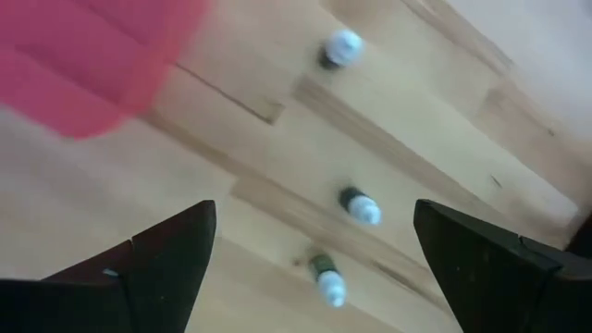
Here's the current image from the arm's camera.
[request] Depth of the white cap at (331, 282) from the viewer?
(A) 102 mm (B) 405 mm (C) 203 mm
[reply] C
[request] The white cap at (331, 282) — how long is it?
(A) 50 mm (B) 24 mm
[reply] B
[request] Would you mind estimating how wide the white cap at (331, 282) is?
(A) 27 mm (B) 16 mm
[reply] B
